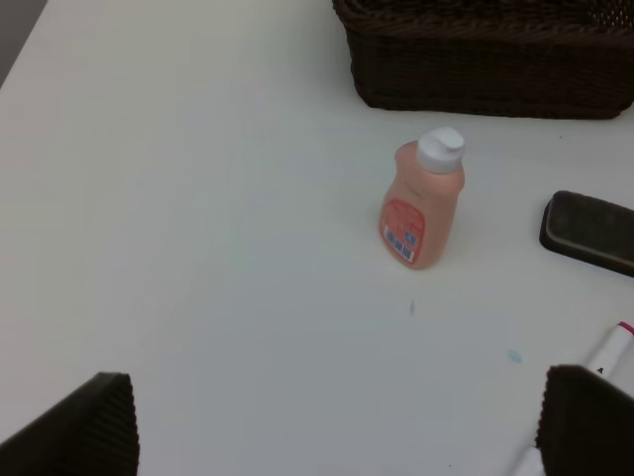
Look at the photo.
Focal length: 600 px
gripper advance to level with the eraser ... 301 mm
tool tip to the pink bottle along axis ... 244 mm
the eraser lateral offset ... Right: 191 mm
left or right the pink bottle ... Right
